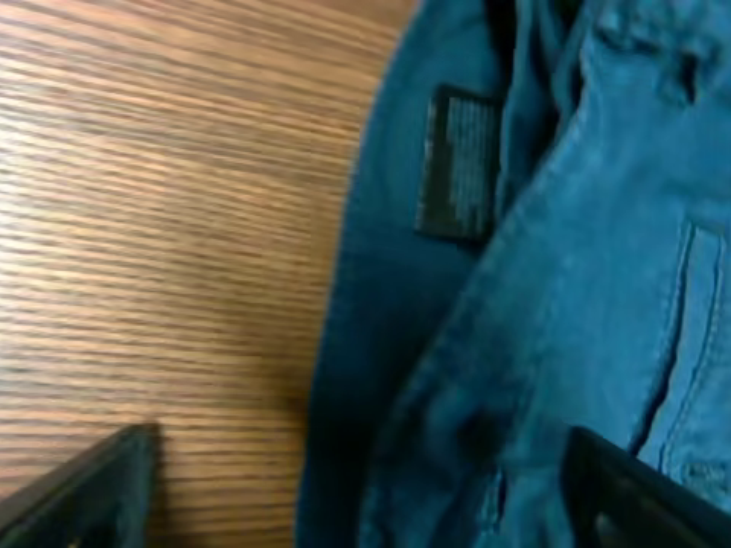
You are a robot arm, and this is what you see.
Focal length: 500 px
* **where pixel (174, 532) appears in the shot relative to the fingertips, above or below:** below
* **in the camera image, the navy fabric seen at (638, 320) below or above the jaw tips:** above
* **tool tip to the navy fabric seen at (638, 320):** 0.093 meters
